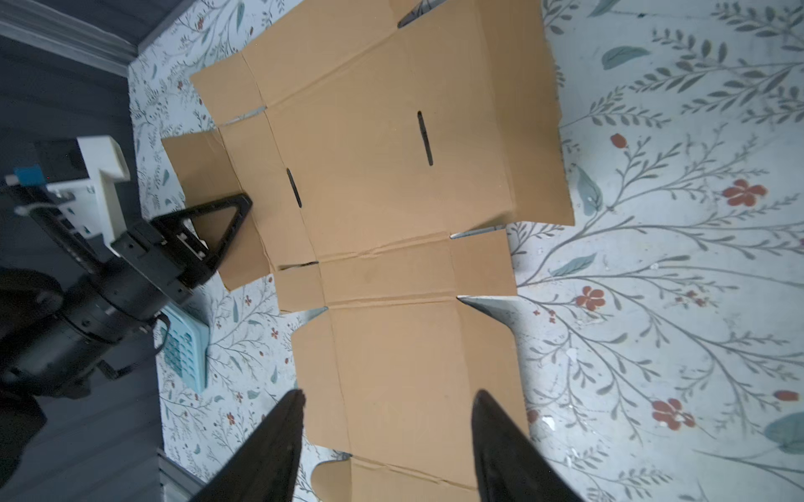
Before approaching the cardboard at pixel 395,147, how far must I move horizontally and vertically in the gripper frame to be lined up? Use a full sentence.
The in-plane displacement from the gripper axis to the cardboard at pixel 395,147 amounts to 0.3 cm right and 5.1 cm up.
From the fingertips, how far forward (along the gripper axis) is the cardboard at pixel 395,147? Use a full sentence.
Ignoring sideways offset, the cardboard at pixel 395,147 is ahead of the fingertips along the approach axis by 18.7 cm.
